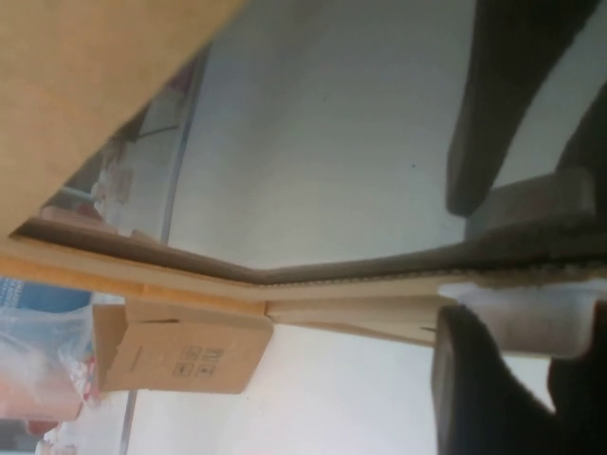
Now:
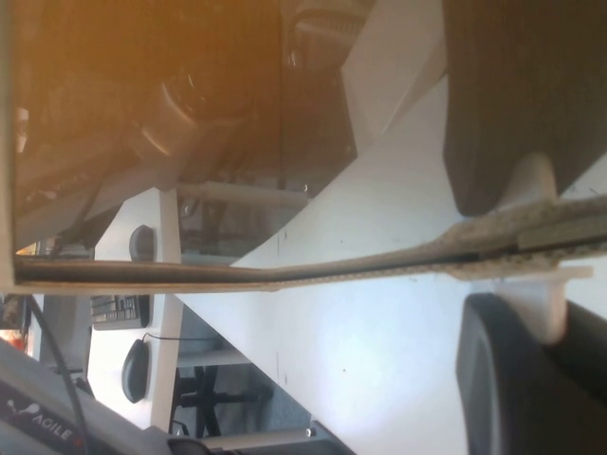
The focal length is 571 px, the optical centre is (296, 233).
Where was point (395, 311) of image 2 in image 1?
out of view
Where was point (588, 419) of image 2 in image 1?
on the gripper
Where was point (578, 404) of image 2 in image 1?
on the gripper
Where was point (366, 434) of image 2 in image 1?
out of view
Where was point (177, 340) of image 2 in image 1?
out of view
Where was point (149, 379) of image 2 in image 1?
out of view
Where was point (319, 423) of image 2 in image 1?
out of view
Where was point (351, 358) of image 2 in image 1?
out of view
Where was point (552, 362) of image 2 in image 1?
on the gripper
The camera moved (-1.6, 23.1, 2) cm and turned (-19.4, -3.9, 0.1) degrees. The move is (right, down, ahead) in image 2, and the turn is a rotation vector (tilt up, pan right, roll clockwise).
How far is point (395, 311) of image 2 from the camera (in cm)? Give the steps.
In image 1: out of view, so can't triangulate
Depth by eye ≈ 39.8 cm
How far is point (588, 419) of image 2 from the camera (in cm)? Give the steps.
In image 1: it moves with the camera, so can't triangulate
Depth by eye ≈ 7.3 cm
